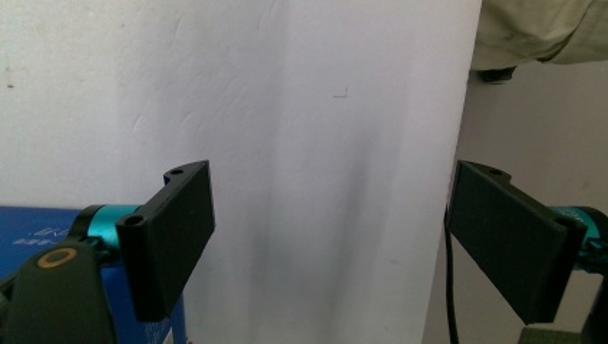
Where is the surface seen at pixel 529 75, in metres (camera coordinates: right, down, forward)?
(0.535, -0.230, 0.732)

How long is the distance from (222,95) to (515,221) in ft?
0.433

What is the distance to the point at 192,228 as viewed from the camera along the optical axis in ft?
0.295

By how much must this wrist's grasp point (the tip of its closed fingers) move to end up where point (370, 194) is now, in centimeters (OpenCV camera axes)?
(2.6, 0.5, 5.6)

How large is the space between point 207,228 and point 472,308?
996 mm

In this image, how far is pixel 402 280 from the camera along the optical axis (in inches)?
7.23

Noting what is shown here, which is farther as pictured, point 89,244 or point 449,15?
point 449,15

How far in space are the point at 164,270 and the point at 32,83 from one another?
0.146 m

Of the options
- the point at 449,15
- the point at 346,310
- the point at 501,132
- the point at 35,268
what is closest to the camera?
the point at 35,268

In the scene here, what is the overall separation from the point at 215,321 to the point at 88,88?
14.9 cm

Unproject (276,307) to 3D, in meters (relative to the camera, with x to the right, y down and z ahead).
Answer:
(-0.017, 0.082, 0.188)

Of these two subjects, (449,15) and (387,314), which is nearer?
(449,15)

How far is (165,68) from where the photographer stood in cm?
15.2

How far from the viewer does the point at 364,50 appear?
5.91 inches

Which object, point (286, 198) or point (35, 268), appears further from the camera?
point (286, 198)

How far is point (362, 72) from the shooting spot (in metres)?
0.153

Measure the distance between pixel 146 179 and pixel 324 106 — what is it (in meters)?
0.102

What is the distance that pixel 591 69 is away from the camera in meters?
0.732

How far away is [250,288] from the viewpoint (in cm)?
18.5

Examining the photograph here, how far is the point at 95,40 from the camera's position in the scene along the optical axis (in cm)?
14.8

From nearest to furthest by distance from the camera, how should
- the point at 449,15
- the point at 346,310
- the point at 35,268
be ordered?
1. the point at 35,268
2. the point at 449,15
3. the point at 346,310

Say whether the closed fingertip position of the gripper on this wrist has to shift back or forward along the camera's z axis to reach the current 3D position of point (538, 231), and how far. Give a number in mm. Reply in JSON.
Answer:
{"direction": "back", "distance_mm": 44}

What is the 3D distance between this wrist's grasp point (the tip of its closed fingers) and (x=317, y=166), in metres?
0.053

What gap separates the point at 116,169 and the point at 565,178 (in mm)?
1001

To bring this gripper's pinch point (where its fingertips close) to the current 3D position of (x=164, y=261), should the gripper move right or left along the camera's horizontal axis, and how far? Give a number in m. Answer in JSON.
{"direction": "left", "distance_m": 0.043}

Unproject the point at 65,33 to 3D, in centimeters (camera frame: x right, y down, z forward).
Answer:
(-11.4, -6.6, 14.7)

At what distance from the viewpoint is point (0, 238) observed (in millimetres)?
135
